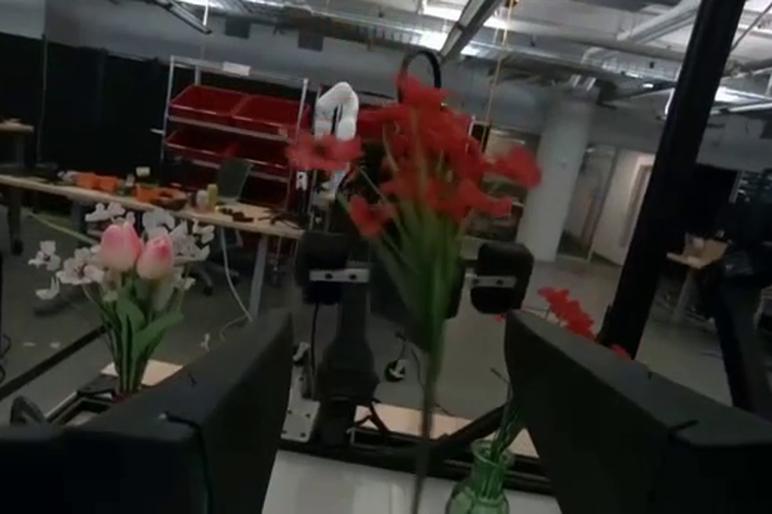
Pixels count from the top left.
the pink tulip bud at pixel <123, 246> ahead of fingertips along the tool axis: 318 millimeters.
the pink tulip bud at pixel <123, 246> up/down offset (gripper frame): 90 millimeters down.
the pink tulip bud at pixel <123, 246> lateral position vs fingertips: 231 millimeters to the left.
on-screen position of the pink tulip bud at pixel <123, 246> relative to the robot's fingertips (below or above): Above.
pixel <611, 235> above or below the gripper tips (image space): Above.
